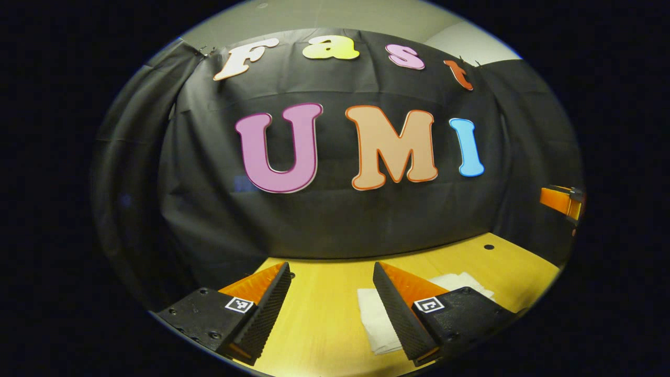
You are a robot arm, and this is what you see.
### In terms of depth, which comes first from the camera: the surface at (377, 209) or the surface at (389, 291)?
the surface at (389, 291)

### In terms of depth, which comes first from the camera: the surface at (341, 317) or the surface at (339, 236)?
the surface at (341, 317)

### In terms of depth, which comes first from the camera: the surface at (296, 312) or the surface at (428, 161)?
the surface at (296, 312)

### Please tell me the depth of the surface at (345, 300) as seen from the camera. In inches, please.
14.9 in

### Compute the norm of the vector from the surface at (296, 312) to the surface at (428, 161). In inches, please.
27.1 in

